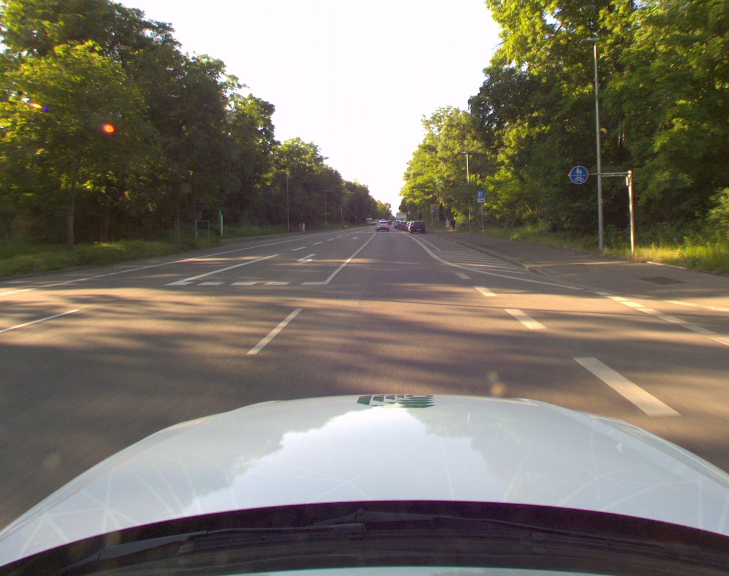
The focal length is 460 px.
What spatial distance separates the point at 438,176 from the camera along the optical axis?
6322 centimetres

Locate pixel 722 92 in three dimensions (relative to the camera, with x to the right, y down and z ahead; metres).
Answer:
(12.72, -6.77, 15.01)

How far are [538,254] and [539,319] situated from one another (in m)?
12.5

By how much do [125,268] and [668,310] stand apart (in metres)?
17.6

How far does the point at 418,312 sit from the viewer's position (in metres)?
7.84

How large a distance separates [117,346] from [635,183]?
19453mm

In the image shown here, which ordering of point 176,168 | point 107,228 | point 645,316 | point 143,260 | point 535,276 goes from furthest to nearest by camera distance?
point 107,228 → point 176,168 → point 143,260 → point 535,276 → point 645,316

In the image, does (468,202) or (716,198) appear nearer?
(716,198)

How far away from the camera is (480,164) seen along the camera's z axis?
52.7 meters

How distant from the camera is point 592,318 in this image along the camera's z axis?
7.12 m

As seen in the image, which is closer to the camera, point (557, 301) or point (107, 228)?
point (557, 301)

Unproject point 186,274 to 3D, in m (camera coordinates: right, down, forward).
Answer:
(-5.24, -0.45, 14.23)

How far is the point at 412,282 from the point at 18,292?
966cm

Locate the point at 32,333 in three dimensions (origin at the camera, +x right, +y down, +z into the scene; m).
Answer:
(-4.65, 0.58, 6.97)

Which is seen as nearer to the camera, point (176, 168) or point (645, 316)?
point (645, 316)

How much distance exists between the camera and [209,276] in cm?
1366

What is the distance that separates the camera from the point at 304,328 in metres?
6.82

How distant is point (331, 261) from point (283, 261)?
1863 mm

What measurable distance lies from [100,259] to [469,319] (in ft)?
58.8

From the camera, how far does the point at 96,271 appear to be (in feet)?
57.0

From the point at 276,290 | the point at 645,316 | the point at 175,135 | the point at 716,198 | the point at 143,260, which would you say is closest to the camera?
the point at 645,316

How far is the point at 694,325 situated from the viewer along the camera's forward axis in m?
6.56

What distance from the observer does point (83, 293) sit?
11033mm
